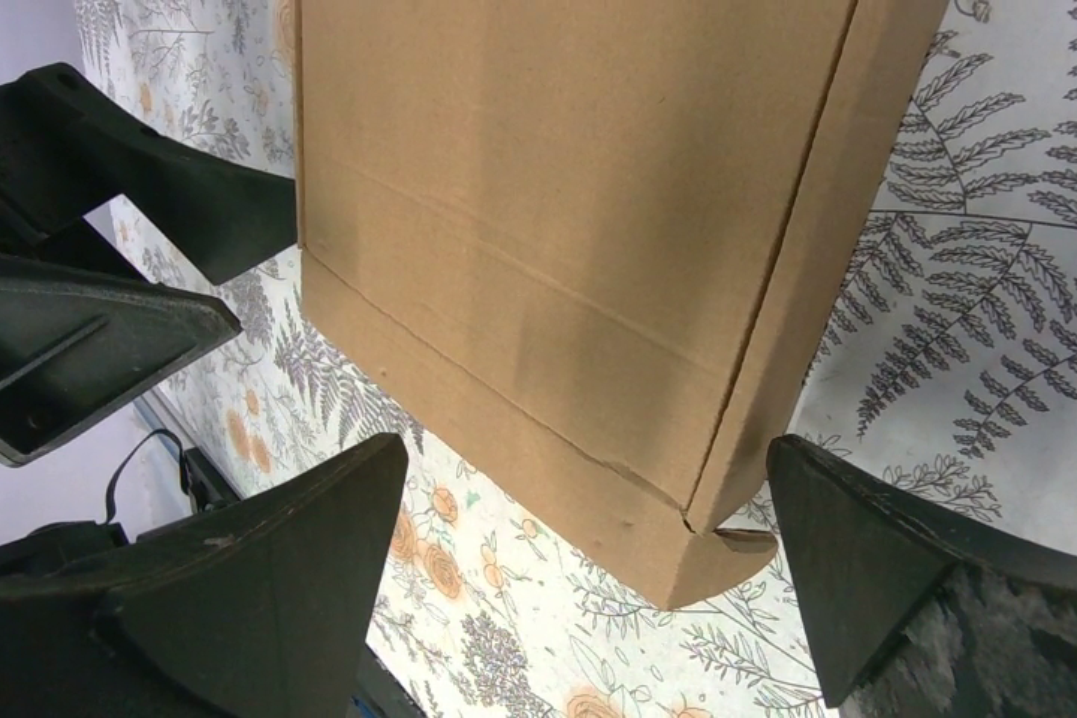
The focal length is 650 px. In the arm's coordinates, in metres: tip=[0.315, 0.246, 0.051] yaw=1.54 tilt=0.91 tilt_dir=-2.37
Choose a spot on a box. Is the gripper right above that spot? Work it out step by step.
Box: pixel (590, 168)
Spot straight below the gripper: (621, 430)
Error right in the image ~ -0.009 m
Error up in the image ~ 0.061 m
Image right, in the arm's axes = (cos(yaw), sin(yaw)) = (cos(1.54), sin(1.54)) = (0.031, 1.000)
Image up, in the arm's axes = (-sin(yaw), cos(yaw)) = (-1.000, 0.031)
Move = error right * image right + error up * image up = -0.009 * (0.031, 1.000) + 0.061 * (-1.000, 0.031) = (-0.061, -0.007) m
Target = tip + move = (0.315, 0.246) + (-0.061, -0.007) = (0.254, 0.239) m
Distance to move = sqrt((-0.061)**2 + (-0.007)**2) = 0.061 m
Lined up (within 0.02 m)? 0.061 >= 0.02, so no
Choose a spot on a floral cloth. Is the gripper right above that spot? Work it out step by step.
Floral cloth: pixel (1013, 382)
Spot straight below the gripper: (621, 430)
Error right in the image ~ 0.073 m
Error up in the image ~ 0.019 m
Image right, in the arm's axes = (cos(yaw), sin(yaw)) = (cos(1.54), sin(1.54)) = (0.031, 1.000)
Image up, in the arm's axes = (-sin(yaw), cos(yaw)) = (-1.000, 0.031)
Move = error right * image right + error up * image up = 0.073 * (0.031, 1.000) + 0.019 * (-1.000, 0.031) = (-0.017, 0.074) m
Target = tip + move = (0.315, 0.246) + (-0.017, 0.074) = (0.298, 0.320) m
Distance to move = sqrt((-0.017)**2 + 0.074**2) = 0.076 m
Lined up (within 0.02 m)? 0.076 >= 0.02, so no
